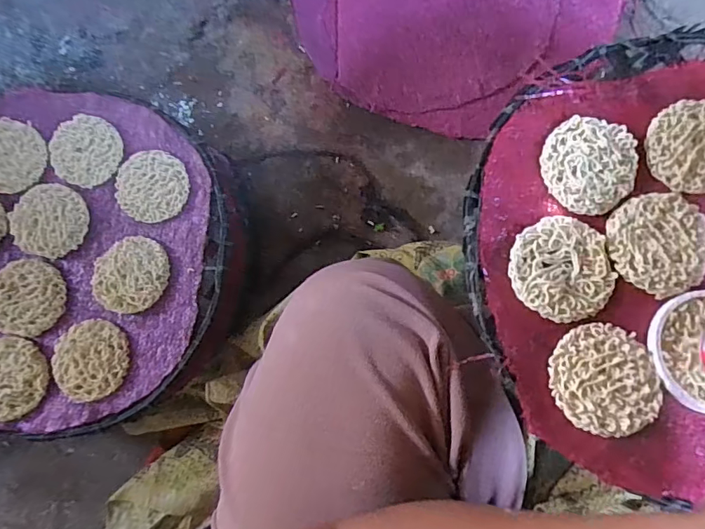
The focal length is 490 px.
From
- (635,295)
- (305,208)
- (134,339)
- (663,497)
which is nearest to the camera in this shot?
(663,497)

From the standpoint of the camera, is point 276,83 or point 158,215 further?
point 276,83

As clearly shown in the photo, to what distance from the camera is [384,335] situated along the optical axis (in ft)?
1.19

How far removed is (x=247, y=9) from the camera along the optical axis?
612mm

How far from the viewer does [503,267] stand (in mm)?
358

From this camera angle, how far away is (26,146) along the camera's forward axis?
1.646ft

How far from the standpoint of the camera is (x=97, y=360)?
46.9cm

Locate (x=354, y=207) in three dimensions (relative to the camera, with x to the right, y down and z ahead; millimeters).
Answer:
(3, -68, 579)

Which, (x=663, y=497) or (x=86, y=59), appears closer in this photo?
(x=663, y=497)

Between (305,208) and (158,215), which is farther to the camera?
(305,208)

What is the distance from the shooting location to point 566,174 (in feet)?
1.20

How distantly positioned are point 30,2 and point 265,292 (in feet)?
1.55

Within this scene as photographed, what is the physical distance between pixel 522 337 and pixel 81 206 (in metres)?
0.45

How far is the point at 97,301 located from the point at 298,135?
0.942ft

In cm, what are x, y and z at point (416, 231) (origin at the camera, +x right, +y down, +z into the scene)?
(7.6, -3.9, 57.8)

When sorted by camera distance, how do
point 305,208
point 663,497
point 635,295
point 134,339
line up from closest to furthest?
point 663,497
point 635,295
point 134,339
point 305,208

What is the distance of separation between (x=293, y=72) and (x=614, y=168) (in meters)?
0.39

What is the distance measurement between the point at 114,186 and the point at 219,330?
188 mm

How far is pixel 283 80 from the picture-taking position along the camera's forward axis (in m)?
0.60

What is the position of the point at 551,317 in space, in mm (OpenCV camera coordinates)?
(143, 38, 349)

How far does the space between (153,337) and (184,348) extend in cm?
3.3

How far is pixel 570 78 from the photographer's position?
38.6cm

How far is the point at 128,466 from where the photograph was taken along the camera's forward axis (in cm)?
51.7
